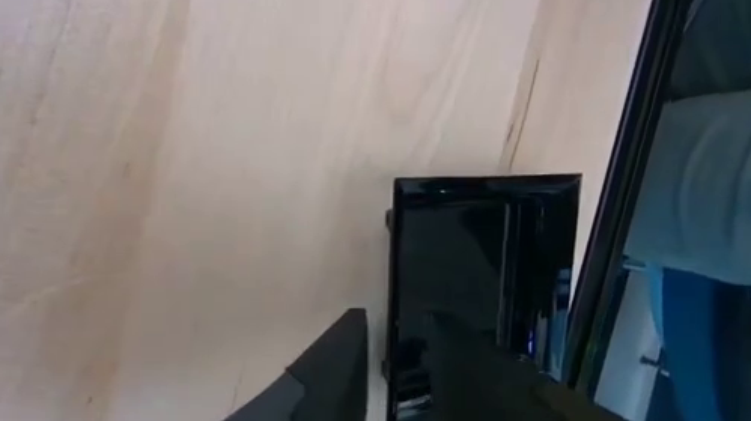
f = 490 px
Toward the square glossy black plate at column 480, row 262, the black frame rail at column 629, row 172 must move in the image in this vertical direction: down.
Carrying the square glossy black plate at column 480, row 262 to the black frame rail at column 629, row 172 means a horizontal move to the right in the frame.
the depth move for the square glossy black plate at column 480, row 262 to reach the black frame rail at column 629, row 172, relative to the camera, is farther
